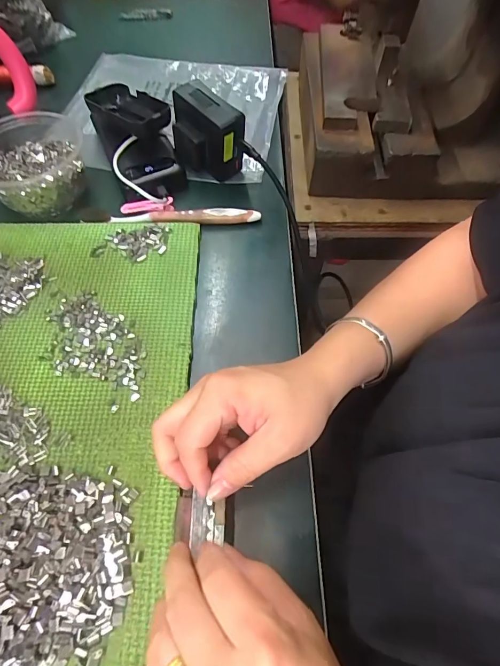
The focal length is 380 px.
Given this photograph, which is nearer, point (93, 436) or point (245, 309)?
point (93, 436)

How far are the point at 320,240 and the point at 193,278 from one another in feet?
0.535

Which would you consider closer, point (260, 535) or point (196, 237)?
point (260, 535)

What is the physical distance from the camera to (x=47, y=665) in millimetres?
212

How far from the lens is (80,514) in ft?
0.799

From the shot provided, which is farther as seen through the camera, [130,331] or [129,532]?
[130,331]

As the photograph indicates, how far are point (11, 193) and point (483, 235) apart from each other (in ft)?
1.378

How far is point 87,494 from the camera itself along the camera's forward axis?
25.2 centimetres

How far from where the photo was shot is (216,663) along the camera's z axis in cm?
15.7

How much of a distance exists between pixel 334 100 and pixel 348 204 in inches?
4.20

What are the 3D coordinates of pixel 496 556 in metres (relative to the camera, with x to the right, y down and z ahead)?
(0.094, 0.085, 0.144)

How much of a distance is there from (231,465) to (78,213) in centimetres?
31.5

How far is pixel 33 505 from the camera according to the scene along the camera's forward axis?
0.247 meters

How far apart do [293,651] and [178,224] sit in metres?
0.346

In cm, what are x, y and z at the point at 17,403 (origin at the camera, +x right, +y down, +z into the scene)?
(-17.9, 5.4, 29.2)

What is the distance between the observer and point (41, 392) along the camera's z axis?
298 mm

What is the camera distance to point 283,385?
226mm

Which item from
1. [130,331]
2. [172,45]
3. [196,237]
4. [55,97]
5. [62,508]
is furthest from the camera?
[172,45]

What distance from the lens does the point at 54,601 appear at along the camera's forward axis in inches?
8.72

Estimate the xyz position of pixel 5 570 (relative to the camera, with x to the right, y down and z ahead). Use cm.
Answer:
(-14.2, 13.8, 22.0)

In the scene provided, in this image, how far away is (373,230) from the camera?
42.3 centimetres

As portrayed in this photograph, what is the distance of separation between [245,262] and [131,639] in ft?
0.982

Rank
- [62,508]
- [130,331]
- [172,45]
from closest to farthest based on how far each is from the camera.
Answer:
[62,508] < [130,331] < [172,45]
